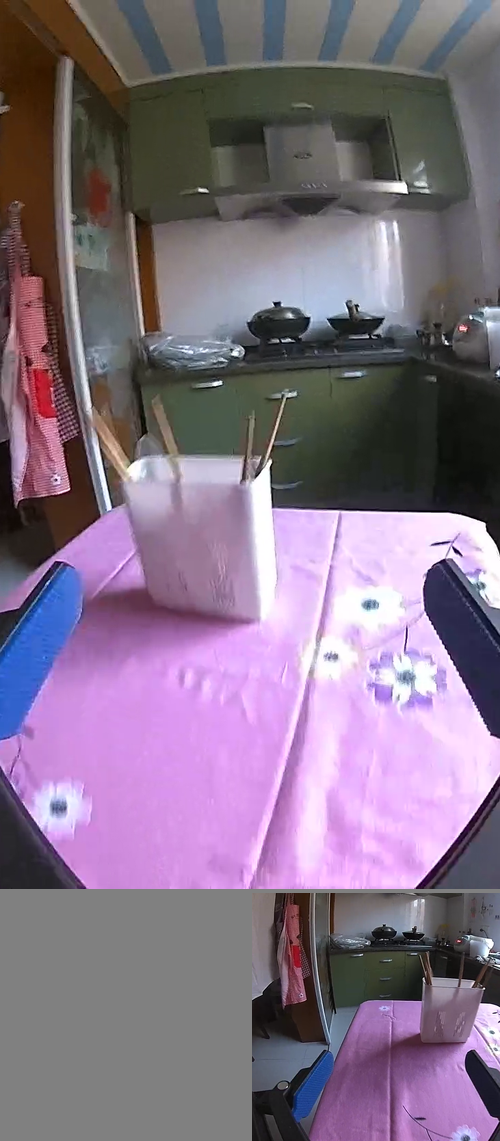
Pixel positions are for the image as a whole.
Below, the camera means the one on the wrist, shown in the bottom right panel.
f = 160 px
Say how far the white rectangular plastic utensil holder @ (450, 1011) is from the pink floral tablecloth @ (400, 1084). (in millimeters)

195

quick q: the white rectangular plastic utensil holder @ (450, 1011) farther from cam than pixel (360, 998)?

No.

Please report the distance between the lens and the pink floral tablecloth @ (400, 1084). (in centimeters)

29.4

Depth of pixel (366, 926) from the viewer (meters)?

1.984

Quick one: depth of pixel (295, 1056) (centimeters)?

135.8

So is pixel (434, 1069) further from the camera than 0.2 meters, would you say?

Yes.

